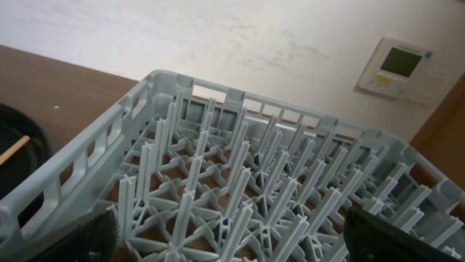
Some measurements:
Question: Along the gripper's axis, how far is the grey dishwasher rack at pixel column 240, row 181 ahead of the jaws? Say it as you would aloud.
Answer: Fourteen centimetres

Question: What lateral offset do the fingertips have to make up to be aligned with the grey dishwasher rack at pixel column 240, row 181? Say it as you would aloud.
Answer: One centimetre right

